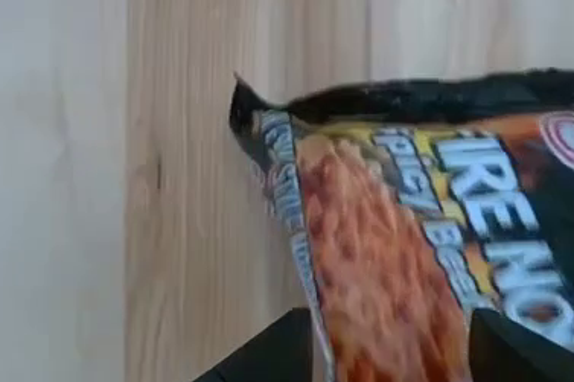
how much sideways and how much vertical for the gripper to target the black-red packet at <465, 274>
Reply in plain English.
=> Needs 1.8cm right and 0.6cm up to point at the black-red packet at <465, 274>.
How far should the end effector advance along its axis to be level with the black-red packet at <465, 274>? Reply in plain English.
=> Roughly 1.6cm ahead of the tips.
